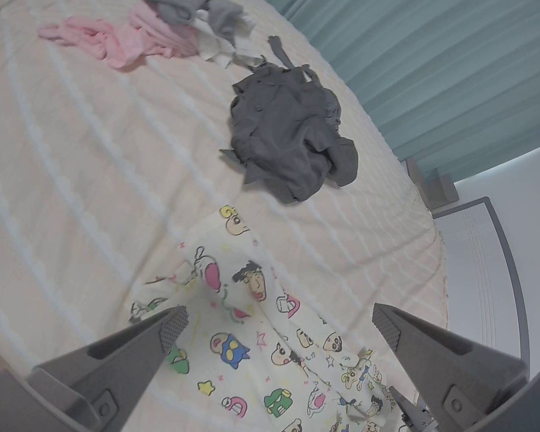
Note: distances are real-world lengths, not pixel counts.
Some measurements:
(1) What's the as-the-crow-flies distance from the spot at pixel (263,389) to the spot at pixel (340,351)?
Solution: approximately 15.8 cm
(2) Find the distance between the spot at pixel (275,326) and the spot at pixel (309,356).
Solution: approximately 8.4 cm
(3) I'd like the distance from the camera to the spot at pixel (279,182).
Solution: approximately 29.9 cm
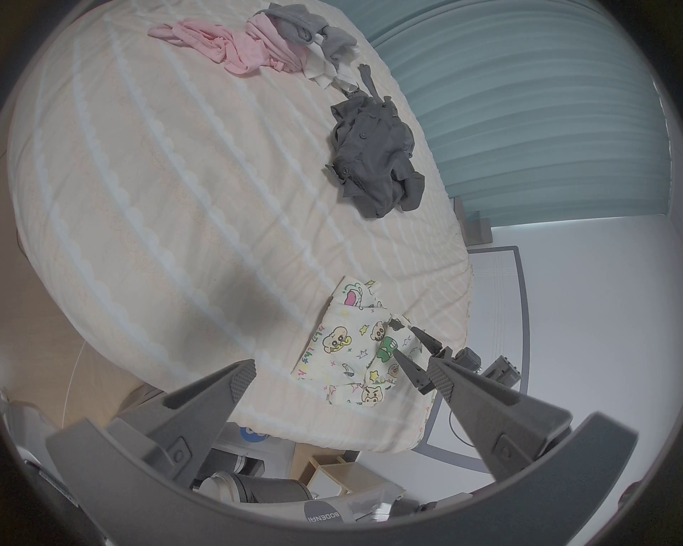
(4) What's the as-the-crow-flies distance from the spot at pixel (417,410) to the spot at pixel (431,280)?
Solution: approximately 52.1 cm
(5) Find the distance between the spot at pixel (266,182) and the spot at pixel (259,397).
Solution: approximately 30.1 cm
(6) I'd like the distance from the camera to the spot at pixel (328,436).
Solution: approximately 29.2 cm
